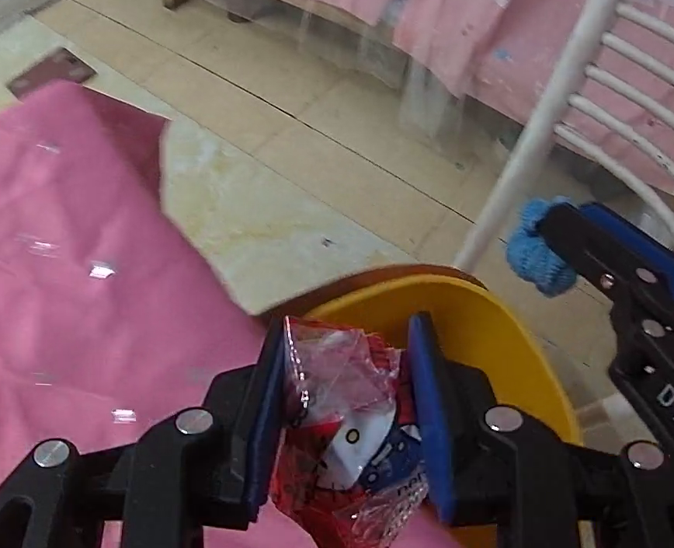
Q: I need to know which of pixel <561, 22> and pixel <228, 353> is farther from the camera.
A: My answer is pixel <561, 22>.
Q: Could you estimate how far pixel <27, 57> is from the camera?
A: Depth: 1.333 meters.
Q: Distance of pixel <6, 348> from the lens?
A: Roughly 0.189 meters from the viewpoint.
